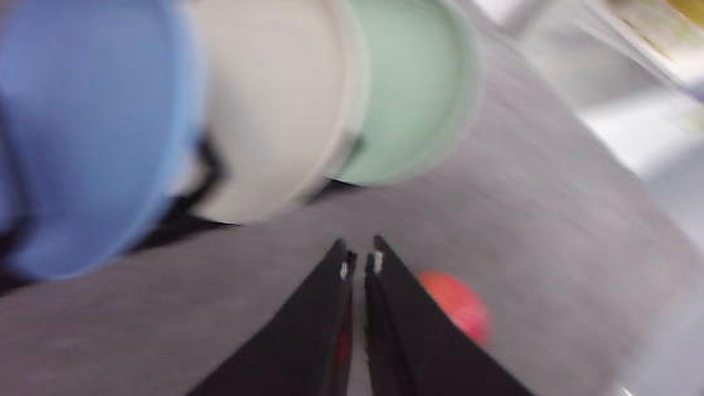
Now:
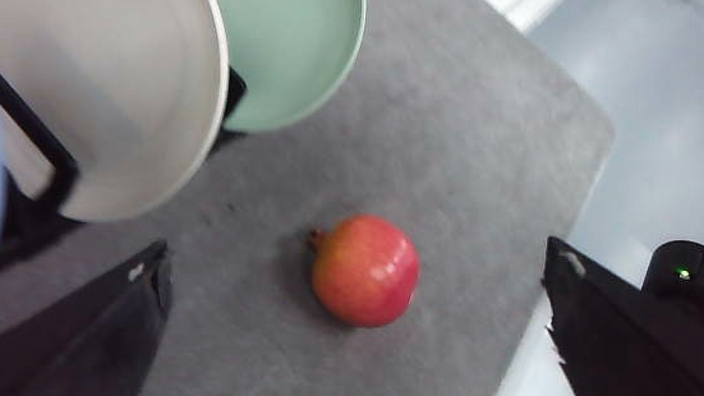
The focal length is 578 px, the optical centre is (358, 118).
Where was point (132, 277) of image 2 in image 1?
on the gripper
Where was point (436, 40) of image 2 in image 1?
[532, 149]
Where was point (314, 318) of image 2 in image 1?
hidden
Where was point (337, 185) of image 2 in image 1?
[420, 250]
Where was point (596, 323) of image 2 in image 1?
on the gripper
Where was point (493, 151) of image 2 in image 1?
[574, 260]
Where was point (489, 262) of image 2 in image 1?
[554, 359]
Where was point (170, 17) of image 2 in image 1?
[319, 69]
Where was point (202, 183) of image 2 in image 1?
[308, 216]
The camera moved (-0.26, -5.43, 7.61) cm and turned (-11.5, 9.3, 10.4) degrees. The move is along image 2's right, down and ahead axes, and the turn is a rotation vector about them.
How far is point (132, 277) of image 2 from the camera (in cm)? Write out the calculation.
In image 1: it moves with the camera, so can't triangulate
Depth by eye ≈ 10.5 cm
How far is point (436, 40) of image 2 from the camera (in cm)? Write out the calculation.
In image 1: (532, 149)
Lens distortion: small
Corrected for the turn = (532, 149) rotated by (11.5, -9.3, -10.4) degrees = (428, 11)
Shift in y = 11 - 40 = -29 px
Pixels from centre = 11 - 118 = -107 px
Depth = (focal length × move down - pixels from centre × move ahead) / shift = (578 × (-5.43) - (-107) × 7.61) / (-29) = (-3138.54 - (-814.27)) / (-29) = -2324.27 / (-29) = 80.1 cm
